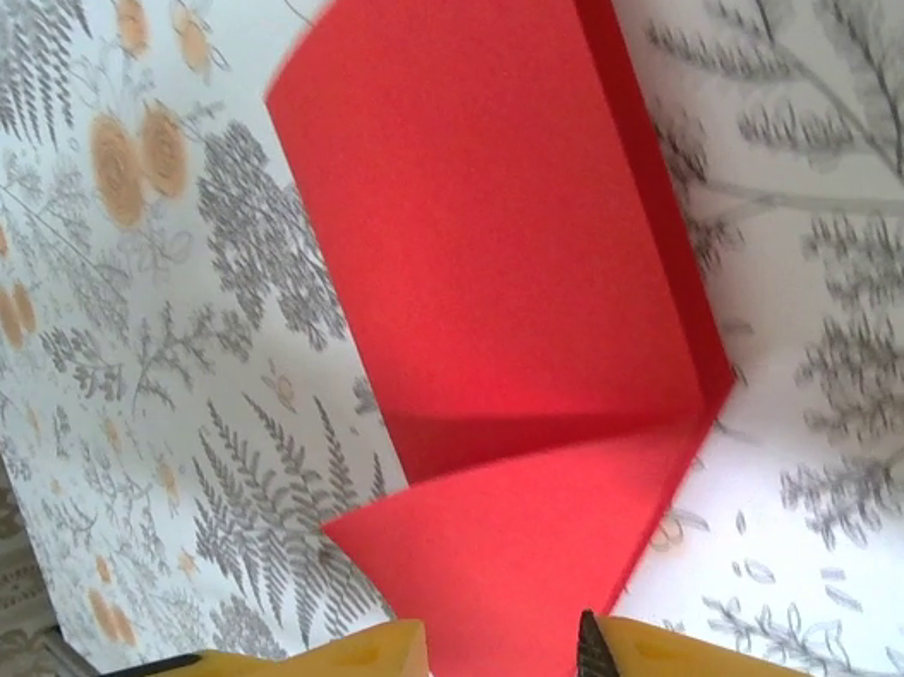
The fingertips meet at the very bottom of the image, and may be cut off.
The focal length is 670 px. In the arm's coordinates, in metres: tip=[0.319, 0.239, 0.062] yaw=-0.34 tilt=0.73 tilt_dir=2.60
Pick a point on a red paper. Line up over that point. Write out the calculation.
Red paper: pixel (465, 131)
Where the gripper would land: (659, 527)
Gap right in the picture ≈ -0.041 m
Gap up in the picture ≈ 0.071 m
Picture right, in the arm's axes = (cos(yaw), sin(yaw)) = (cos(-0.34), sin(-0.34)) = (0.943, -0.333)
Picture up, in the arm's axes = (-sin(yaw), cos(yaw)) = (0.333, 0.943)
Move = gap right · picture right + gap up · picture up = -0.041 · (0.943, -0.333) + 0.071 · (0.333, 0.943) = (-0.015, 0.081) m
Target = tip + move = (0.319, 0.239) + (-0.015, 0.081) = (0.304, 0.320) m
Length of the move = √((-0.015)² + 0.081²) = 0.082 m
Lined up to begin with (within 0.02 m)? 0.082 ≥ 0.02, so no
